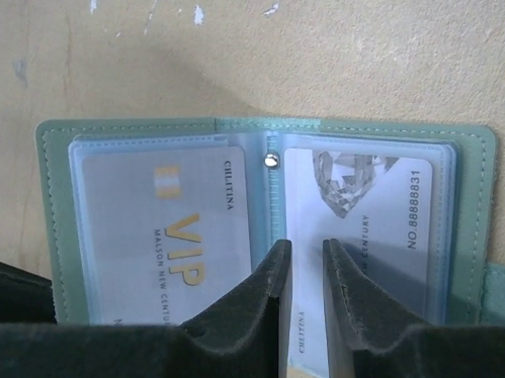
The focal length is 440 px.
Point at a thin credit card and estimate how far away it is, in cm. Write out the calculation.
Pixel: (162, 198)
Edges: (80, 238), (248, 231)
Apparent size = √((248 − 80)² + (238 − 231)²) = 168 px
Actual size ≈ 5.5 cm
Depth = focal length × actual size ÷ apparent size = 440 × 5.5 ÷ 168 = 14.4 cm
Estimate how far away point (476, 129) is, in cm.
12.7
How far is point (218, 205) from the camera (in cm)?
15.5
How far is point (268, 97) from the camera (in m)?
0.165
